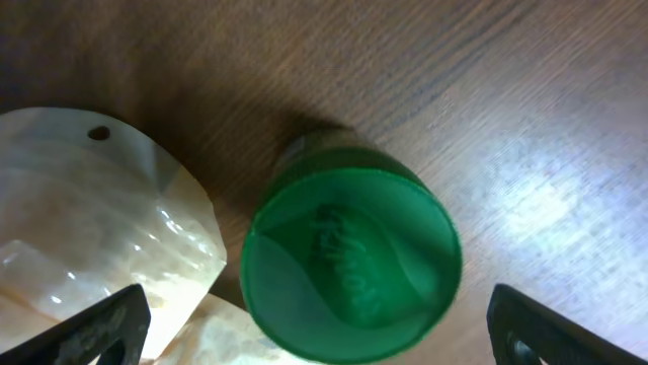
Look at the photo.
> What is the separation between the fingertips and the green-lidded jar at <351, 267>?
About 14 mm straight-line.
